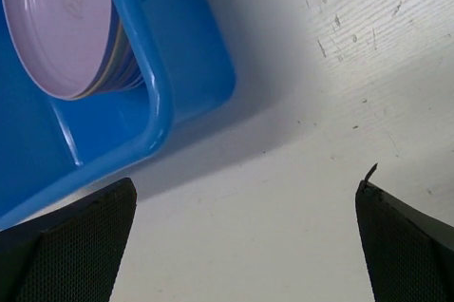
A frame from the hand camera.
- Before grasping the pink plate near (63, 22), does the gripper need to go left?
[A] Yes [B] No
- A
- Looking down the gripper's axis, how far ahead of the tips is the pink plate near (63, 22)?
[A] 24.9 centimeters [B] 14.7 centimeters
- A
